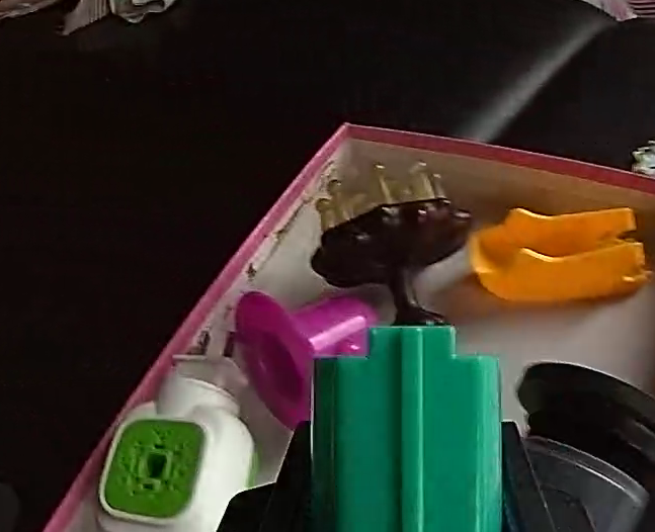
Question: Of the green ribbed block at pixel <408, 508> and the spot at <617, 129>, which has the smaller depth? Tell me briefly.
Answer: The green ribbed block at pixel <408, 508>, by the look of it.

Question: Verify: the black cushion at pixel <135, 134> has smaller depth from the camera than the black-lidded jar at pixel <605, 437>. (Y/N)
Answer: N

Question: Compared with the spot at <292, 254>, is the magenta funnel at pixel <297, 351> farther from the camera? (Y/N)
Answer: N

